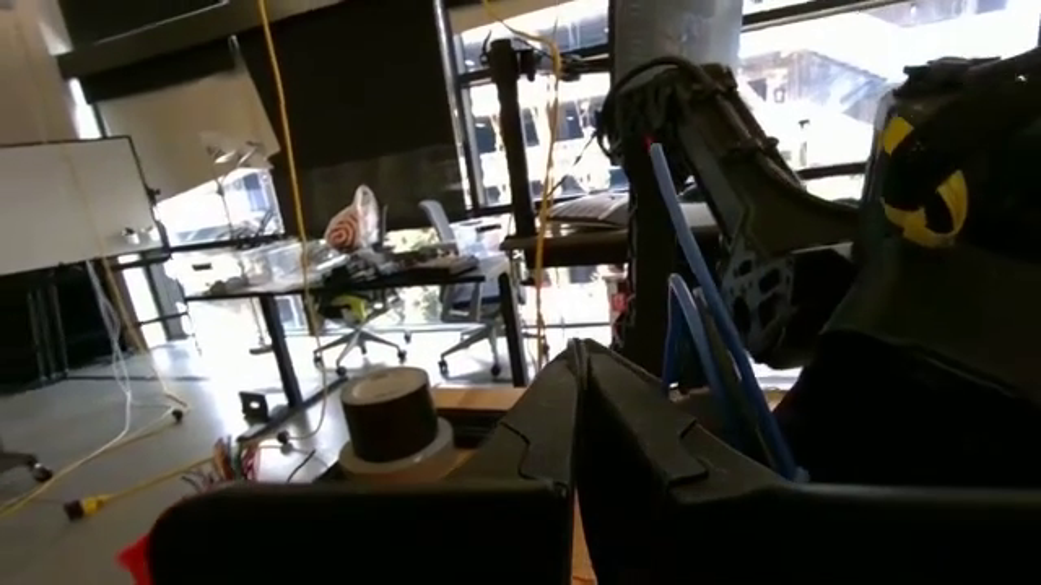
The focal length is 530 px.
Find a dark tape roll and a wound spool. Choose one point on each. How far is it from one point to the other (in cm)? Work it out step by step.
Dark tape roll: at (387, 400), depth ≈ 57.7 cm
Wound spool: at (399, 449), depth ≈ 58.8 cm
Offset in the image plane ≈ 5.8 cm
Depth offset = 58.8 - 57.7 = 1.1 cm
Straight-line distance = √(offset in the image plane² + depth offset²) = √(5.8² + 1.1²) = 5.9 cm
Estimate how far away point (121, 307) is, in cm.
381.7
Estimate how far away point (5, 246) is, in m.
3.04
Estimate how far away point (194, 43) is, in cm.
339.4
